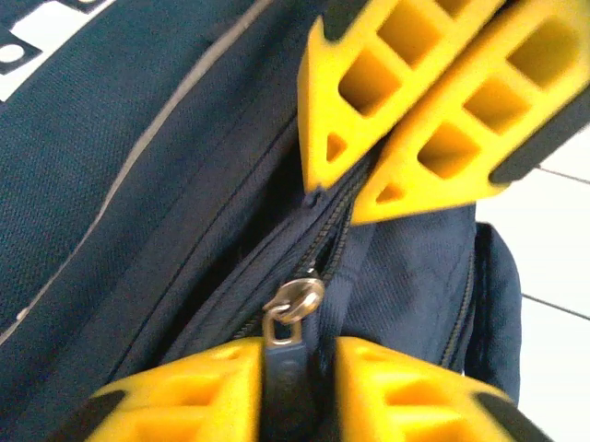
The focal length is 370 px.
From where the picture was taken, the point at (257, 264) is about nine centimetres away.
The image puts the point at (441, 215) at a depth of eleven centimetres.
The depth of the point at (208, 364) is seven centimetres.
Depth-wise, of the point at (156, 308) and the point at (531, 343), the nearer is the point at (156, 308).
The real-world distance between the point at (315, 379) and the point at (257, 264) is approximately three centimetres.
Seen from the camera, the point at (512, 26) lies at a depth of seven centimetres.
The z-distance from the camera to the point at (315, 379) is eight centimetres.
